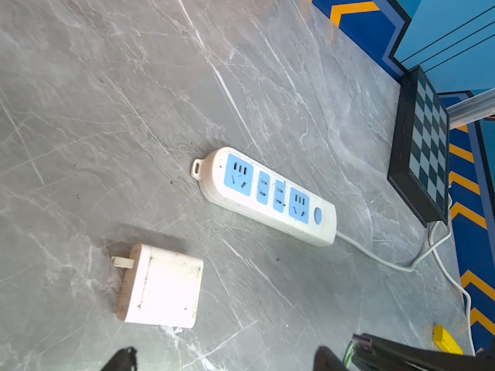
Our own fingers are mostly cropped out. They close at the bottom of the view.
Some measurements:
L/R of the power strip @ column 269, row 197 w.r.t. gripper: right
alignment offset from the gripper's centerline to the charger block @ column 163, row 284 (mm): 48 to the left and 58 down
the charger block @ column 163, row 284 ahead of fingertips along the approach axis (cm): 10.2
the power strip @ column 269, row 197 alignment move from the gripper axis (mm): 47 to the right and 37 down
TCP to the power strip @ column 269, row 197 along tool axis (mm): 207
